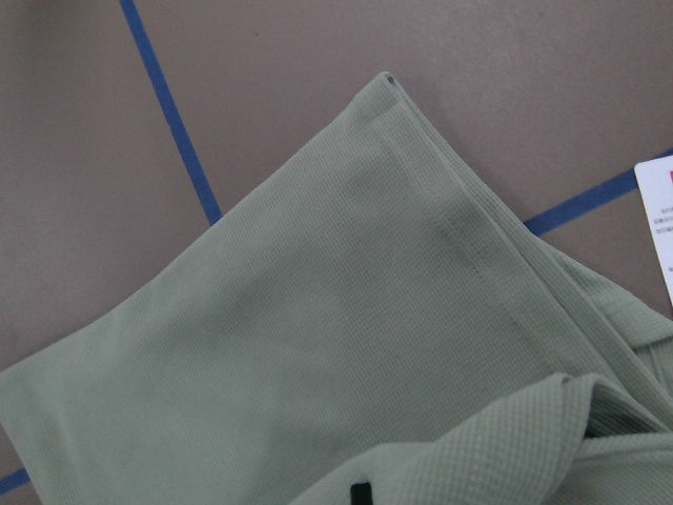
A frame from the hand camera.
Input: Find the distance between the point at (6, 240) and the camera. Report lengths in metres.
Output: 0.342 m.
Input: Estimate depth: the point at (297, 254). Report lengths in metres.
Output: 0.277 m.
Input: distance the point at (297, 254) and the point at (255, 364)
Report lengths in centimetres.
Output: 6.7 cm.
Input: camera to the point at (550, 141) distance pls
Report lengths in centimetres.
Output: 25.0 cm.
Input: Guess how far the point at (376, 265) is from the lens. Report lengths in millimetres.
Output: 263 mm.
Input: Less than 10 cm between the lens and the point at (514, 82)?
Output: No.
